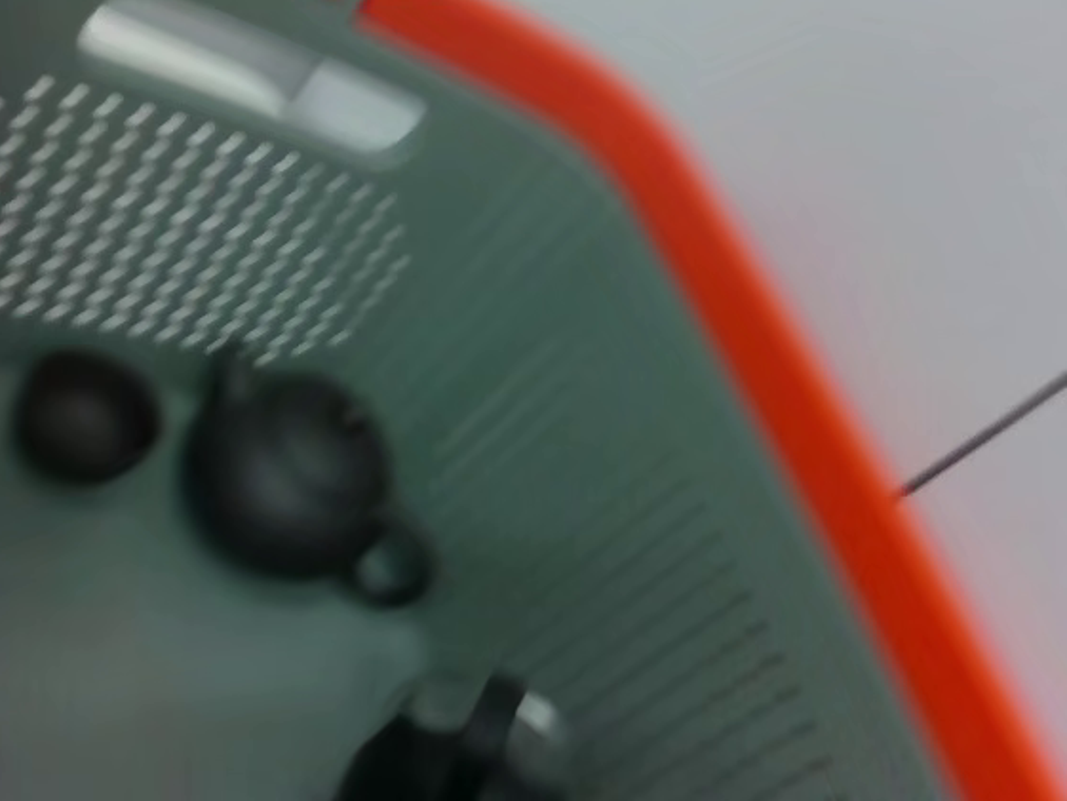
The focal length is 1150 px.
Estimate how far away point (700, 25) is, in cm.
45.9
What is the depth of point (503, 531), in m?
0.418
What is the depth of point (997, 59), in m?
0.356
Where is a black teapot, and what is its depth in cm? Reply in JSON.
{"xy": [291, 486], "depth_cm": 38.8}
